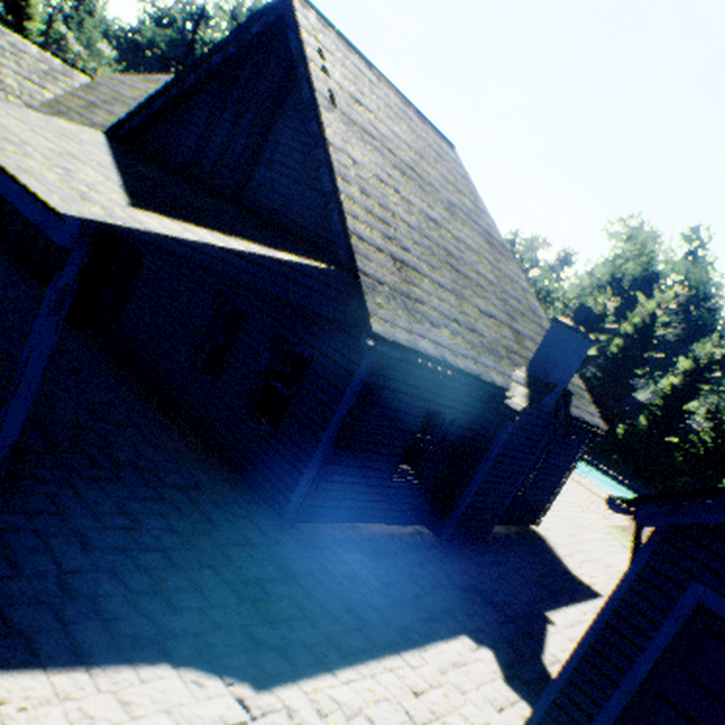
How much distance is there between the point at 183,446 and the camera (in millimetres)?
11105

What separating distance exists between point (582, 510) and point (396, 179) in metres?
16.6

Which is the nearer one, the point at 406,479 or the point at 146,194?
the point at 146,194

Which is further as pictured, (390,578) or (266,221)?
(266,221)

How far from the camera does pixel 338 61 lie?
12342 millimetres

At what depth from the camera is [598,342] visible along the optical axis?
5211cm

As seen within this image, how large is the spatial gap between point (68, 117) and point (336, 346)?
13.2 metres

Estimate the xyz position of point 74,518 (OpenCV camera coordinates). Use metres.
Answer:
(-3.44, 1.90, 7.53)

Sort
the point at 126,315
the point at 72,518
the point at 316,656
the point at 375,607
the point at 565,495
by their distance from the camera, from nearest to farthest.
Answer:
the point at 316,656, the point at 72,518, the point at 375,607, the point at 126,315, the point at 565,495

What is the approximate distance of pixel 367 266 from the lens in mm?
9795

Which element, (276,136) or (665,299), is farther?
(665,299)

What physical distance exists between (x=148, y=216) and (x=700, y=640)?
8019mm

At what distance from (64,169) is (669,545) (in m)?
9.05

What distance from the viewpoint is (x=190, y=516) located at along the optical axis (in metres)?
8.86

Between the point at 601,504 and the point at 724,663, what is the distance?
22.7 metres

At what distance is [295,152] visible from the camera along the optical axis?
465 inches

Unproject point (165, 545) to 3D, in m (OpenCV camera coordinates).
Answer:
(-2.48, 2.35, 7.83)

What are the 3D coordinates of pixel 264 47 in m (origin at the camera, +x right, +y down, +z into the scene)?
(-1.71, -5.59, 12.26)

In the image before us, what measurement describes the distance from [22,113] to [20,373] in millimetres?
8249

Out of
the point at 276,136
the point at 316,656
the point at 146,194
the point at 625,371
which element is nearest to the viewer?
the point at 316,656

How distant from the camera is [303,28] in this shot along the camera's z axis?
11.7 metres

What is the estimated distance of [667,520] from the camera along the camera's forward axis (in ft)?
19.7

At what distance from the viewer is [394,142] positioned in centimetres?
1295
